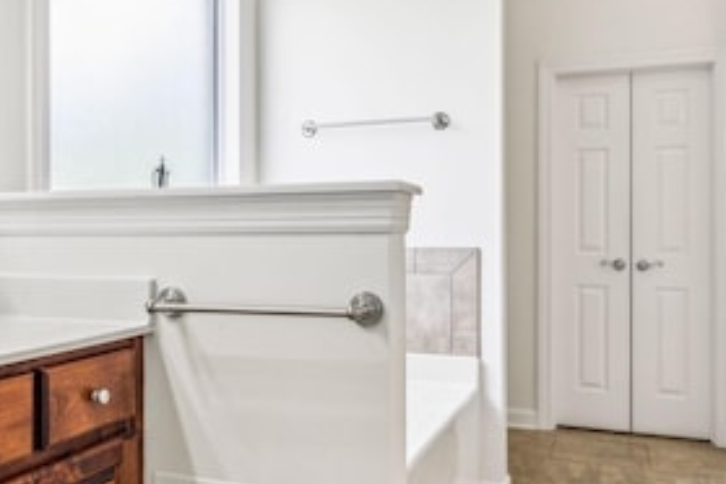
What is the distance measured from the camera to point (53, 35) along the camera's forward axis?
7.54ft

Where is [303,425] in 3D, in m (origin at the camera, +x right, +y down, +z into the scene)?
(-0.13, 0.38, 1.45)

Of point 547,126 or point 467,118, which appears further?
point 547,126

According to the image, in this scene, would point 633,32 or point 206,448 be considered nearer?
point 206,448

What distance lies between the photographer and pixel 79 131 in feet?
8.00

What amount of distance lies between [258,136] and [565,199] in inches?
71.0

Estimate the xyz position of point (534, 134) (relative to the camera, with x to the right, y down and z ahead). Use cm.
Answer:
(95, -60, 407)

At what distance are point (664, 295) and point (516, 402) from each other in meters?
0.99

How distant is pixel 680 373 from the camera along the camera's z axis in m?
3.92

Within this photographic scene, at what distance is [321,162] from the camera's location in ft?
10.7

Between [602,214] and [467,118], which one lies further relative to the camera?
[602,214]

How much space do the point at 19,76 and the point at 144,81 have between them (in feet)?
2.75

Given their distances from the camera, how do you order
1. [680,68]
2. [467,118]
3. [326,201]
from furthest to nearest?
[680,68] → [467,118] → [326,201]

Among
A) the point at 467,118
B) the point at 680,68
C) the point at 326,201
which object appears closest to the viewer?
the point at 326,201

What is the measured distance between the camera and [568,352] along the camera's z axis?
4.09m

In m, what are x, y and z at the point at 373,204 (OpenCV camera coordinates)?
(0.02, -0.07, 1.38)

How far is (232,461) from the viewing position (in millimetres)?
1493

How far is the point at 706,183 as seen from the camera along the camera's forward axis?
3.87 metres

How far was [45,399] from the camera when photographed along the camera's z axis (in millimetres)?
1255

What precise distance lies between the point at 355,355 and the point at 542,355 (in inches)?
111

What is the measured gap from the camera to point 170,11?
3018 mm

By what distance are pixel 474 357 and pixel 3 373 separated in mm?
2070

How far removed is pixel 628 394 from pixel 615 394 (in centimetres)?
7
